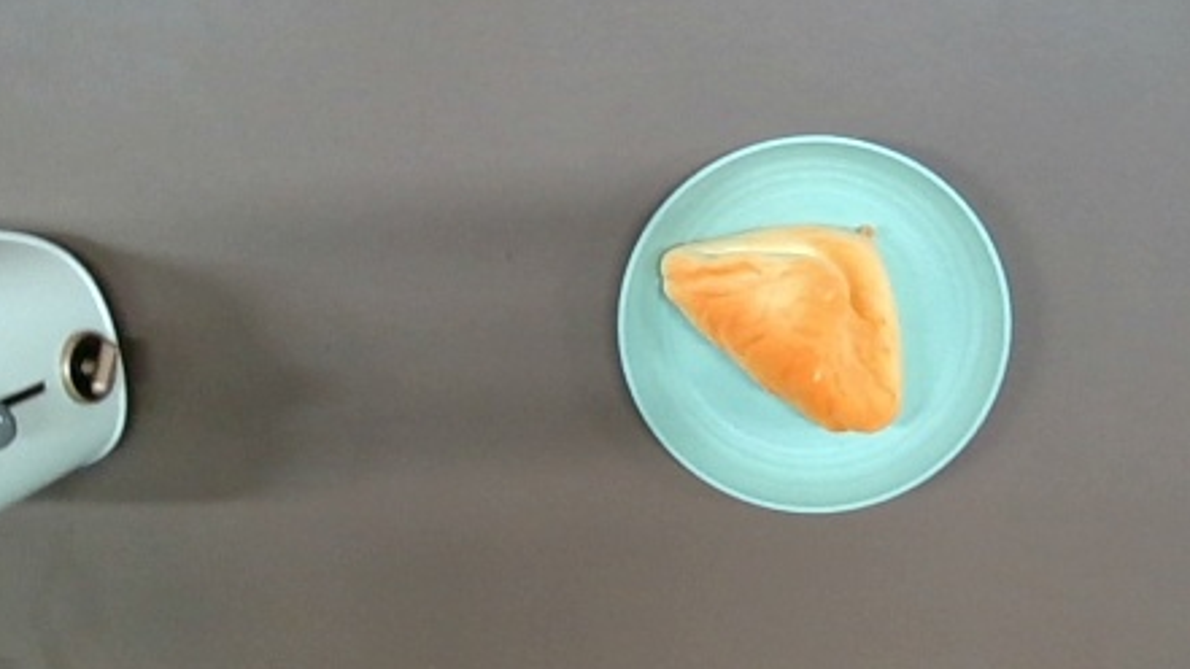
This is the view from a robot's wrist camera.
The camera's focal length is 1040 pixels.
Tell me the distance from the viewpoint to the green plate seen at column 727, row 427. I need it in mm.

Its depth is about 562 mm.

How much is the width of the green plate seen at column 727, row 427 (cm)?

roughly 20.1 cm

